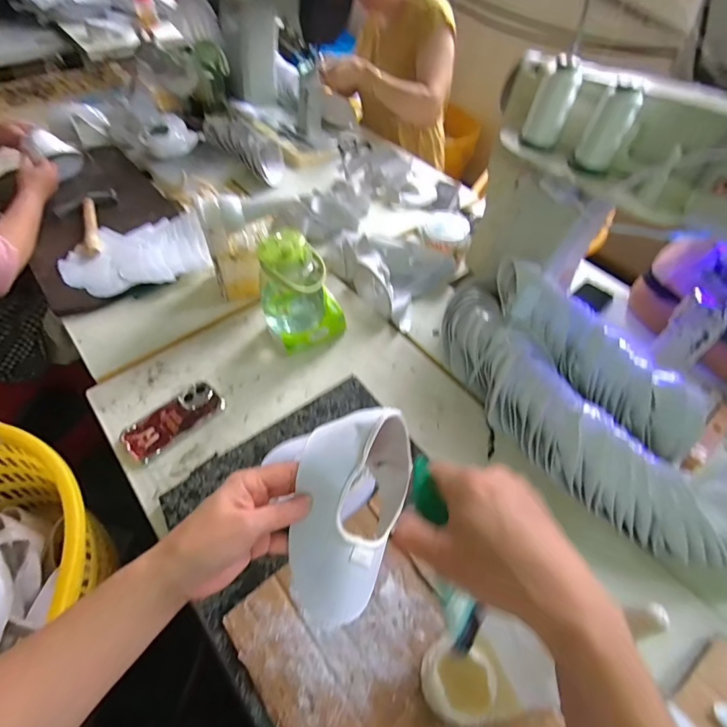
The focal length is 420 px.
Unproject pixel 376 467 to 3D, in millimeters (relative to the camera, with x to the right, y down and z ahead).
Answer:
(13, 103, 415)

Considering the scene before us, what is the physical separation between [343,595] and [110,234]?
0.972 meters

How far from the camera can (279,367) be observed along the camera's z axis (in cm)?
80.4

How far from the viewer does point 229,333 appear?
2.808 feet

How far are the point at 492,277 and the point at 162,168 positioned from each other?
96.3 cm

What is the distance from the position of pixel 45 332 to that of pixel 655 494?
1310mm

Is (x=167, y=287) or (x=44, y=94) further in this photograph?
(x=44, y=94)

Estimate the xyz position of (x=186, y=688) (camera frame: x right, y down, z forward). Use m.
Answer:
(-0.369, 0.677, 0.869)

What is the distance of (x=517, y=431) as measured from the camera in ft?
2.223

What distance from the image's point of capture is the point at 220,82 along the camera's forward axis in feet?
4.292

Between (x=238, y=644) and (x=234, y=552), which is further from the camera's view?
(x=238, y=644)

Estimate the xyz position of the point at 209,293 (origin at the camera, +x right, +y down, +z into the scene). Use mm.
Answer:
(-329, -151, 896)

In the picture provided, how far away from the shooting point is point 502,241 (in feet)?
2.833

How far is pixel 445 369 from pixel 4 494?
2.860ft

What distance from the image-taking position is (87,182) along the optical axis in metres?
1.202

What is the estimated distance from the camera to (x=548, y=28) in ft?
6.231

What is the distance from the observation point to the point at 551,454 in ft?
2.105

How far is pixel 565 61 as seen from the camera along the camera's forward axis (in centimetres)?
62.6

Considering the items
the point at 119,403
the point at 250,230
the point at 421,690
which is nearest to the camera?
the point at 421,690

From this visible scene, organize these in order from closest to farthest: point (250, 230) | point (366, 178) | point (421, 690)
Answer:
1. point (421, 690)
2. point (250, 230)
3. point (366, 178)

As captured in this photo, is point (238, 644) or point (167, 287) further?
point (167, 287)

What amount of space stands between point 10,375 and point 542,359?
1.250 m

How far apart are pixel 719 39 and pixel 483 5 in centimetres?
102.2
